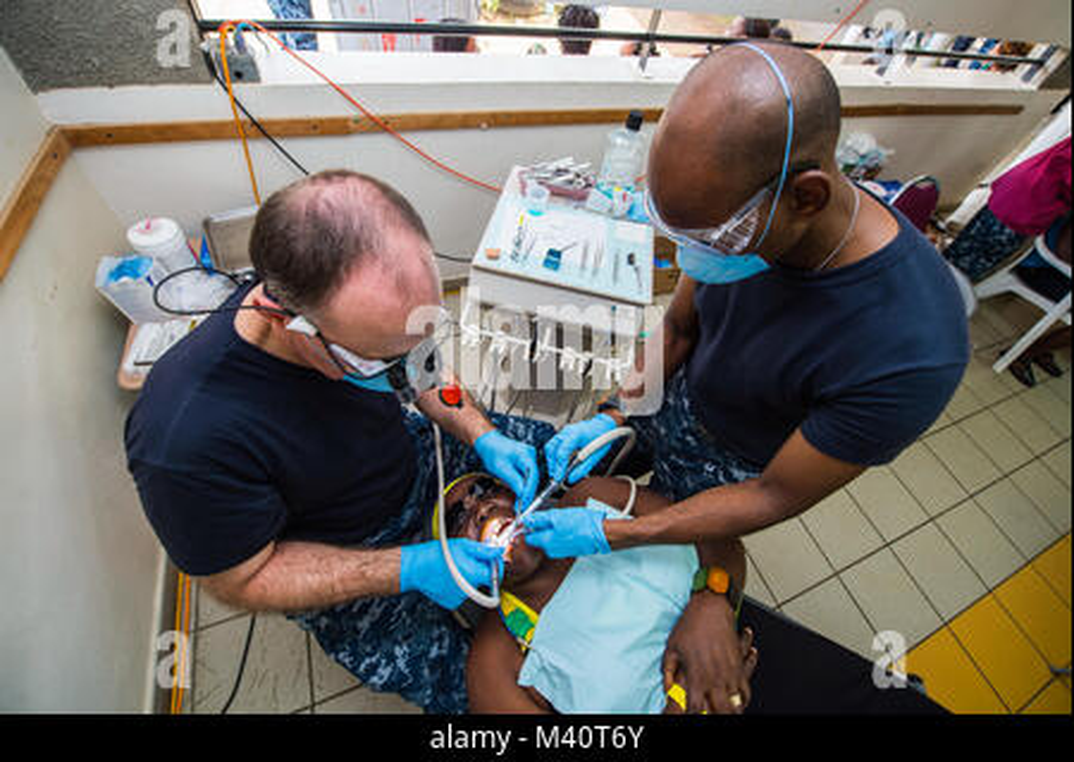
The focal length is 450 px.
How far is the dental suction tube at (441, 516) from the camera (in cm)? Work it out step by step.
Edges: (433, 438), (500, 599)
Physical span ≈ 37.0 cm
Apparent span = √((500 − 433)² + (599 − 438)²) = 174 px
Distance = focal length × physical span / apparent span = 450 × 37.0 / 174 = 95.7 cm
